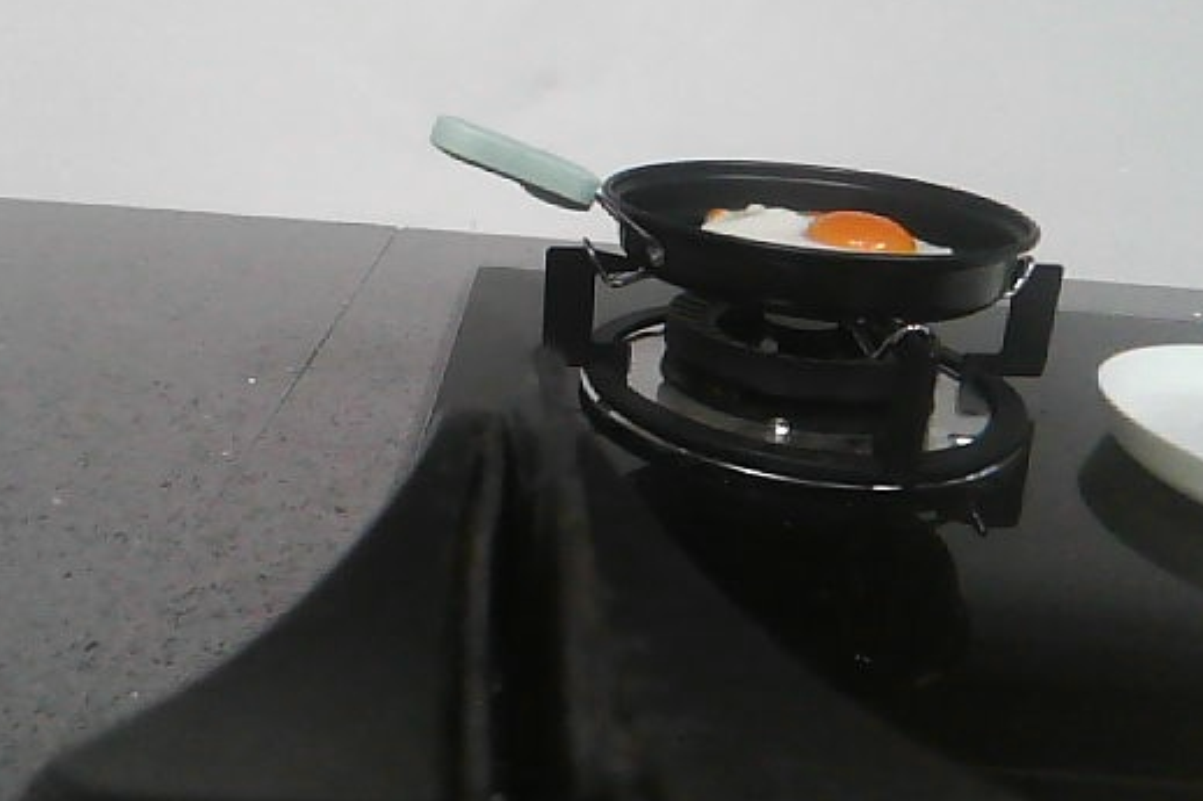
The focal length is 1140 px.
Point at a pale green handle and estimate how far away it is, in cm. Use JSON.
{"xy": [558, 179], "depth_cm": 39.4}
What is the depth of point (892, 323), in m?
0.39
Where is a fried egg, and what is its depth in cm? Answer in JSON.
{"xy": [848, 231], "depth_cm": 45.9}
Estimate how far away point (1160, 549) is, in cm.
36.8
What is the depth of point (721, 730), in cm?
6.3
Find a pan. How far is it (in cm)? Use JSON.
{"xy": [683, 189], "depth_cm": 51.1}
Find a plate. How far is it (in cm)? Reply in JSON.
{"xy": [1183, 400], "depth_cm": 48.1}
